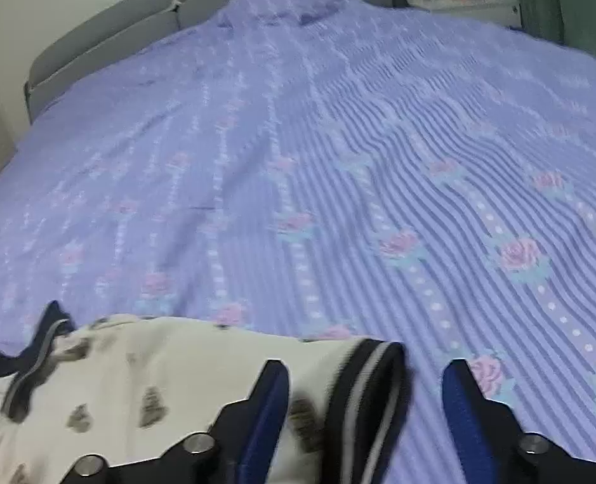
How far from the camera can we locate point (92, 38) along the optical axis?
4.954 feet

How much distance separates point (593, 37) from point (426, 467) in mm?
1613

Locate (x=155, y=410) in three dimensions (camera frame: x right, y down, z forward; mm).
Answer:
(-75, 83, 176)

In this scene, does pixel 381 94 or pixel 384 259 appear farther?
pixel 381 94

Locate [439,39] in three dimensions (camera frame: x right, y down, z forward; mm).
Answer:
(208, -322, 525)

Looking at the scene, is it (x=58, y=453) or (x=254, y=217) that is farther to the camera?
(x=254, y=217)

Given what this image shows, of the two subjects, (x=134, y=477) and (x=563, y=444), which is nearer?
(x=134, y=477)

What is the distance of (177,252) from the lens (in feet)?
0.859

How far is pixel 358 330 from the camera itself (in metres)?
0.173

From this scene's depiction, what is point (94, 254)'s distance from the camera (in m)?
0.306

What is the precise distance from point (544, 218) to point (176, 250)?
23.3 centimetres

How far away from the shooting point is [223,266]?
9.27 inches

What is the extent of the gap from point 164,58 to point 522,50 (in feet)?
3.709

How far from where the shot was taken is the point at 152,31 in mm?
1485

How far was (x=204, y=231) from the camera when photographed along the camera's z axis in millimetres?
270

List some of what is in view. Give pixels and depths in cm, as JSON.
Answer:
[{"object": "bed cover", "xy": [487, 208], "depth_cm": 20.2}, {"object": "garment", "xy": [119, 398], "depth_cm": 19.0}]

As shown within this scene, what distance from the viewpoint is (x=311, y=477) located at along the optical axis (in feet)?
0.408

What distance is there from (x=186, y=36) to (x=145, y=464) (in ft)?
5.123
